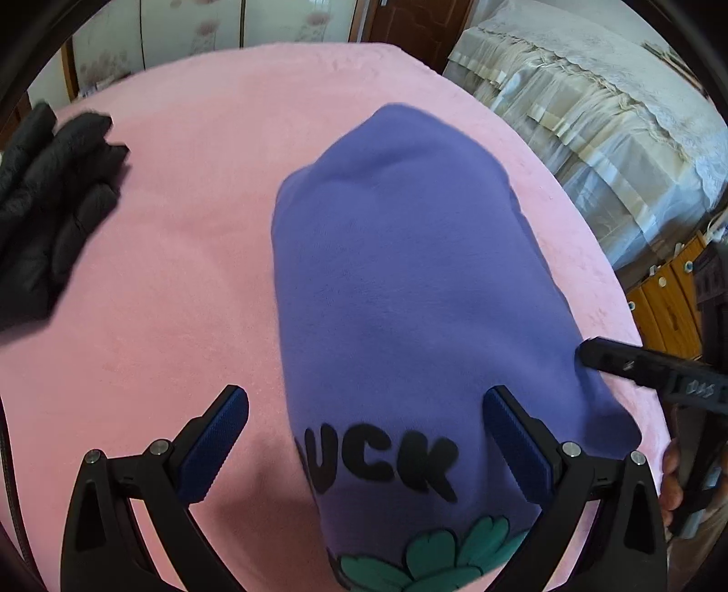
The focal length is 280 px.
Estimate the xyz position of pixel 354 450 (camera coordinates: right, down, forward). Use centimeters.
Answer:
(-0.3, 6.2, 11.1)

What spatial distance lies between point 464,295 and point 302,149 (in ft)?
1.00

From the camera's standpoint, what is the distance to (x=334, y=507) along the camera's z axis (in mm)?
108

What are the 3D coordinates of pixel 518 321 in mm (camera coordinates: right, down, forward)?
(82, 7, 130)

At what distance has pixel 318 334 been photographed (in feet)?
0.47

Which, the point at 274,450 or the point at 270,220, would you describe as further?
the point at 270,220

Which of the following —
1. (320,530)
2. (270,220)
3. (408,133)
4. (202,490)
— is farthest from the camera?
(270,220)

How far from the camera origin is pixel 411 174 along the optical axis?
155mm

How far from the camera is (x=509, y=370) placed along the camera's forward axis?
4.64 inches

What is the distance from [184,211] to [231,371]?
0.637 feet

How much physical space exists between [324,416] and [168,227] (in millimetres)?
256

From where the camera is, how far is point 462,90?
58.2cm

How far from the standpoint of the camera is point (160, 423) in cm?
14.9

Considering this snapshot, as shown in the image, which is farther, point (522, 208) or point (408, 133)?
point (522, 208)

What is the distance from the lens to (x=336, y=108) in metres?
0.40

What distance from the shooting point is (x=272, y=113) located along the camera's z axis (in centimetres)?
36.9

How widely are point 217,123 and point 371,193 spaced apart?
394mm

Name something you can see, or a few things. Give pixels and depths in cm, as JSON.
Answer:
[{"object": "pink bed", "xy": [191, 273], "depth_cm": 21.0}]
